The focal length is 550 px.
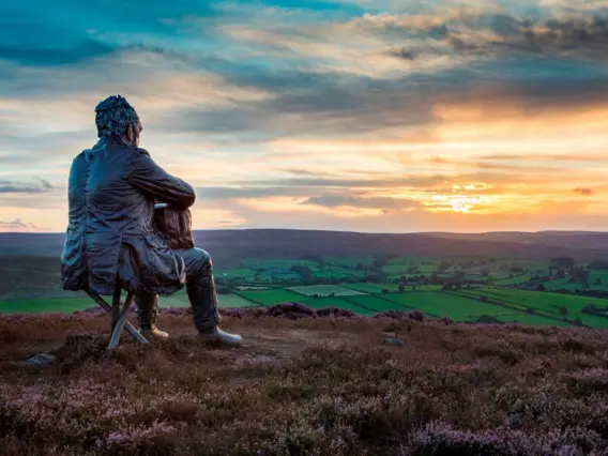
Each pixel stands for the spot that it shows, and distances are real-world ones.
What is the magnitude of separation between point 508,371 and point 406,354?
6.56 feet

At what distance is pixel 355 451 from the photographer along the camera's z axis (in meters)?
5.51

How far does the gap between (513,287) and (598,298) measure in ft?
22.6

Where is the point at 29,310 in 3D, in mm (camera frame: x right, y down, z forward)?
(-9718, 2939, 19421)

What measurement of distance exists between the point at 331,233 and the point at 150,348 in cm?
6856

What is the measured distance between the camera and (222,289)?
119 ft

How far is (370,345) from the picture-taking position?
39.1ft

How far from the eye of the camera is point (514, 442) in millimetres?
5331

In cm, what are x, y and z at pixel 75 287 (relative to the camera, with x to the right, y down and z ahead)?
(-388, 101, 930)

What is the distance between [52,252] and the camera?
41.3 m

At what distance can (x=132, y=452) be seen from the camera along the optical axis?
17.3ft

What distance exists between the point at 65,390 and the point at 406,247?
2302 inches

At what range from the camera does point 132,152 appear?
30.5ft

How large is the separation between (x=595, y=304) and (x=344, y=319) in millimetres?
18150

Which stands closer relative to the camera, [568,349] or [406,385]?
[406,385]

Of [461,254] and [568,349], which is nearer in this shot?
[568,349]

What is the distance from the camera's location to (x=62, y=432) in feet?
18.4

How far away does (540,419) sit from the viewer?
6268 millimetres

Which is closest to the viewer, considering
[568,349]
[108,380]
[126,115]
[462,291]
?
[108,380]

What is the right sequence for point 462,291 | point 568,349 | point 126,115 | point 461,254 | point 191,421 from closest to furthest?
point 191,421
point 126,115
point 568,349
point 462,291
point 461,254

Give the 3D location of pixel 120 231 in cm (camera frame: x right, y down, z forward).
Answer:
(-304, 6, 906)

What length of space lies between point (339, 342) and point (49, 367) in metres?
6.10

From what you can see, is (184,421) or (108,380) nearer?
(184,421)
